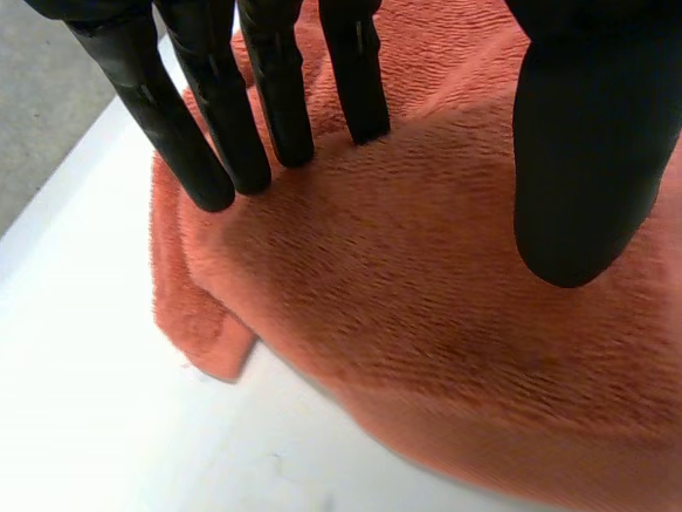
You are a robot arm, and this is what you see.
The offset in depth of point x=57, y=280 relative to point x=304, y=491 is 8 inches.
From the viewpoint of this photo, point x=90, y=162 is 19 inches away.
The distance separating point x=55, y=154 and point x=7, y=25 is roughly 6 inches.
Given point x=77, y=73 and point x=257, y=436, the farther one from the lens is point x=77, y=73.
The z-distance from the camera to point x=7, y=25 is 20 inches.
Looking through the camera, point x=55, y=154 is about 22 inches away.
Measured point to point, point x=90, y=162 and point x=257, y=436 are 17 inches apart.
